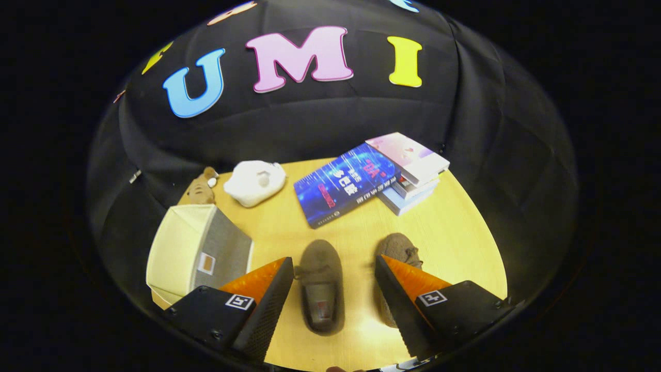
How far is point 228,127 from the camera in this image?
21.60 inches

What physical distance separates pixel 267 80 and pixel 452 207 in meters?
0.776

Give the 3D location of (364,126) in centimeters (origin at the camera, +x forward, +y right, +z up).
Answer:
(65.7, 12.2, 32.2)

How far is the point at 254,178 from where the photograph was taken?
432 mm

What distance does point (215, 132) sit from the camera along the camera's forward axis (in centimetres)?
55.0

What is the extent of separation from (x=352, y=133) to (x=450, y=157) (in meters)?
0.633

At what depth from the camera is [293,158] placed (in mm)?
725

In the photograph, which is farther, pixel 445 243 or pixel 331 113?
pixel 331 113

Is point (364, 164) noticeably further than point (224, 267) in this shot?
Yes

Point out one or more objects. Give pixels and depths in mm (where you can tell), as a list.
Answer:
- storage box (193,253)
- blue book (344,185): 435 mm
- small brown plush toy (202,187): 513 mm
- white plush toy (255,182): 436 mm
- wooden table (454,232): 352 mm

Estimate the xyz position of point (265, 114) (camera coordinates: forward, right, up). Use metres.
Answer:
(0.546, -0.269, 0.343)

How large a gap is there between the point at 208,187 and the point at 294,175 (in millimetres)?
362

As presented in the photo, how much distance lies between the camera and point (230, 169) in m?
0.722

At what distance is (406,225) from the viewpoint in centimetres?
39.4

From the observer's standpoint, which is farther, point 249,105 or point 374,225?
point 249,105

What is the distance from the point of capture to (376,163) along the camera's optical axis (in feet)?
1.487

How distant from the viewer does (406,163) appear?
444 mm

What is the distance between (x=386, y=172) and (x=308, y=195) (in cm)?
21.8
